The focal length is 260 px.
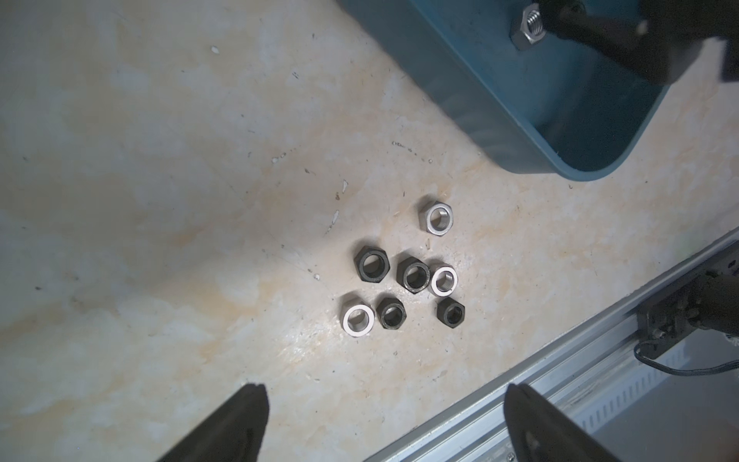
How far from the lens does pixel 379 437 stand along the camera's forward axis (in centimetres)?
22.4

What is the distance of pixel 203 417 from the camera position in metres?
0.179

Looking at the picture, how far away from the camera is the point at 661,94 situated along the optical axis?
0.169m

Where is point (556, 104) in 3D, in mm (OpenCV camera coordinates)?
(151, -112, 220)

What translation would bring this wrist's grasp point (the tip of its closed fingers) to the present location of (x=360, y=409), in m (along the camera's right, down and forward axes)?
(-0.015, 0.078, 0.119)

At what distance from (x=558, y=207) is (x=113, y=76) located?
0.332 m

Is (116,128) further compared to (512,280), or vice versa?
(512,280)

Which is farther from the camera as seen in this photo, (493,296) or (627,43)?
(493,296)

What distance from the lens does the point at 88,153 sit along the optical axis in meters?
0.141

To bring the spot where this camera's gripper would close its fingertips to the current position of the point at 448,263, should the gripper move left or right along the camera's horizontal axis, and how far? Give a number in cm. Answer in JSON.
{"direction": "right", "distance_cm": 5.9}

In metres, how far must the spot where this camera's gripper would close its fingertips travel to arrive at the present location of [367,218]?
0.119

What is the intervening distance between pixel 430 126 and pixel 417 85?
2.8 cm

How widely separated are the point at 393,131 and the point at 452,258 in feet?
0.348

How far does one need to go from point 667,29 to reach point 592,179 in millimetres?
75

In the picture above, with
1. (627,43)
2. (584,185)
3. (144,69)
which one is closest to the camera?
(627,43)

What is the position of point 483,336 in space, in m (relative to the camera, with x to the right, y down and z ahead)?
(0.098, 0.080, 0.241)

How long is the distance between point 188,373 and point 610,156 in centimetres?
31.2

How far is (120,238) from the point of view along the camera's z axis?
5.94 inches

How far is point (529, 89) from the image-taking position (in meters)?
0.211

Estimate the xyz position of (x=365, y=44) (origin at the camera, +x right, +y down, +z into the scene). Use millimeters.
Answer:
(-8, -125, 173)

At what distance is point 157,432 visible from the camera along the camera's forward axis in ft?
0.565

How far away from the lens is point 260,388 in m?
0.088

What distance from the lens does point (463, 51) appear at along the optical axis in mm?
123

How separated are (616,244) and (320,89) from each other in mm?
324

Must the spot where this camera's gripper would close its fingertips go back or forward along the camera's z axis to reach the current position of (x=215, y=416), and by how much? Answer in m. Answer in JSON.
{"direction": "back", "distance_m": 0.022}

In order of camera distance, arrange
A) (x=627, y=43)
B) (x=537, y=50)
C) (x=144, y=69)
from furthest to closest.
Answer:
1. (x=537, y=50)
2. (x=144, y=69)
3. (x=627, y=43)

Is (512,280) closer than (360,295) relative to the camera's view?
No
